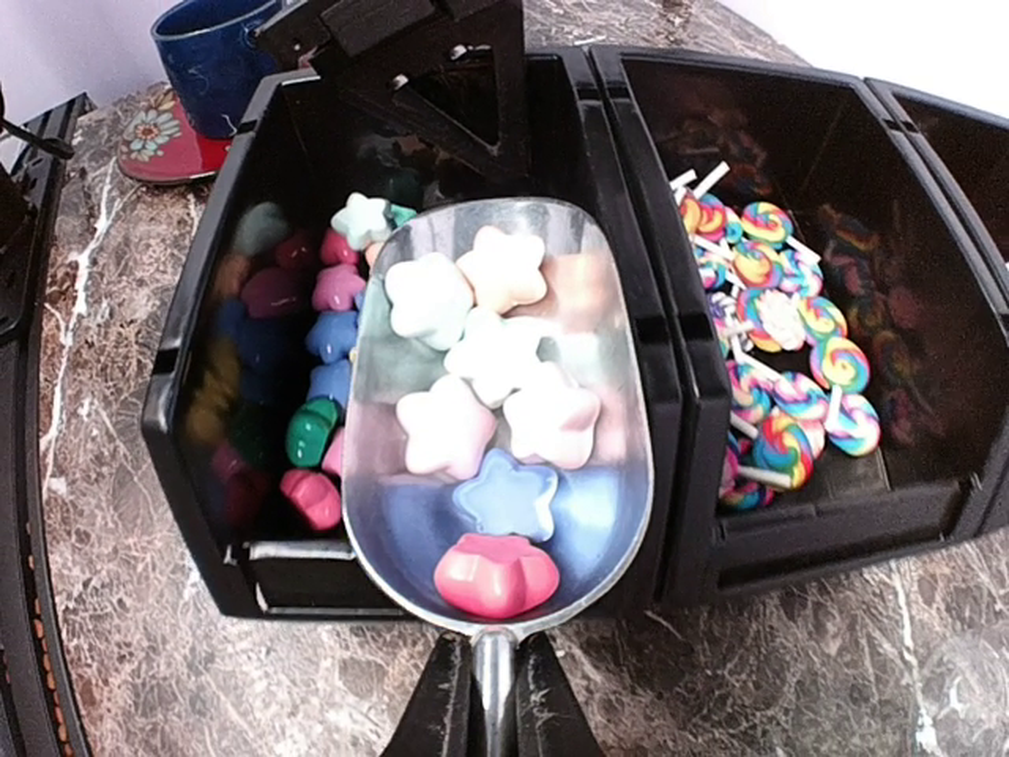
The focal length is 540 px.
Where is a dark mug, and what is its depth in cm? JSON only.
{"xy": [205, 38], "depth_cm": 23.6}
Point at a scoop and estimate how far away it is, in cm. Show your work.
Position in the image: (401, 519)
Edges: (344, 477), (651, 477)
Apparent size = 651 − 344 = 307 px
Real size ≈ 6.0 cm
Distance from the camera = focal length × real size / apparent size = 540 × 6.0 / 307 = 10.6 cm
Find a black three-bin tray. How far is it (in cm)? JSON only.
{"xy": [621, 119], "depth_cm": 14.4}
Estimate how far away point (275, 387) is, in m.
0.16
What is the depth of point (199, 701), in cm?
16.1
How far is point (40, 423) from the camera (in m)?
0.21
